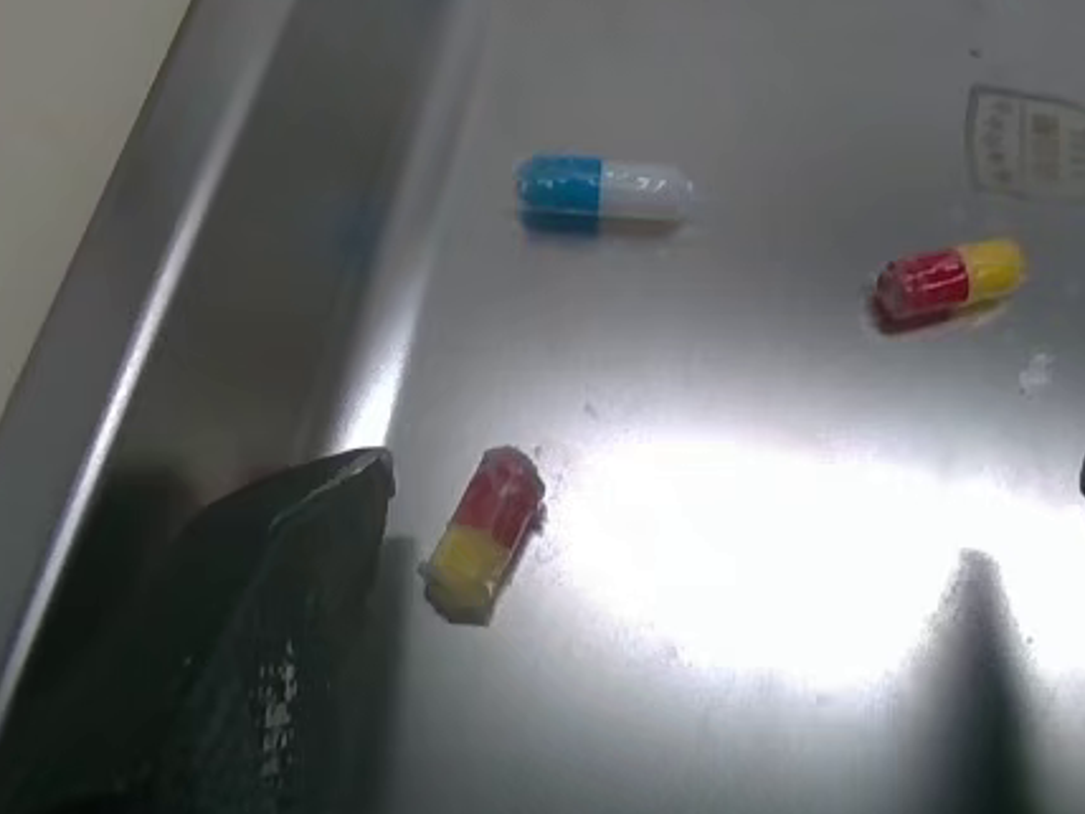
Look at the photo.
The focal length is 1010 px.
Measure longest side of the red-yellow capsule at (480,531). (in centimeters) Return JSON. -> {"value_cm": 1.9}
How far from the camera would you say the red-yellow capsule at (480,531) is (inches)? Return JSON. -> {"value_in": 4.2}
